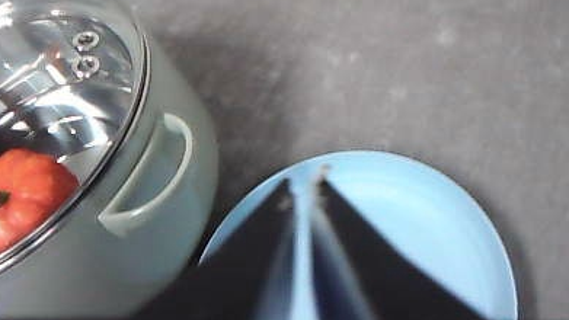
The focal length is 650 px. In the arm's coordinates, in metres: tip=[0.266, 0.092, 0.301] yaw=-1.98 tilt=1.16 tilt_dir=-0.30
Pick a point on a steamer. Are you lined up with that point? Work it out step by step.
Steamer: pixel (168, 200)
Going straight down, the gripper lands: below the picture
Error right in the picture: about -0.113 m
Error up in the picture: about 0.122 m
Picture right, in the arm's axes = (cos(yaw), sin(yaw)) = (cos(-1.98), sin(-1.98)) = (-0.398, -0.917)
Picture up, in the arm's axes = (-sin(yaw), cos(yaw)) = (0.917, -0.398)
Move = error right * picture right + error up * picture up = -0.113 * (-0.398, -0.917) + 0.122 * (0.917, -0.398) = (0.157, 0.055) m
Goal = tip + move = (0.266, 0.092) + (0.157, 0.055) = (0.423, 0.147) m
Length of the move = sqrt(0.157^2 + 0.055^2) = 0.166 m
Lined up (within 0.02 m)? 0.166 >= 0.02, so no
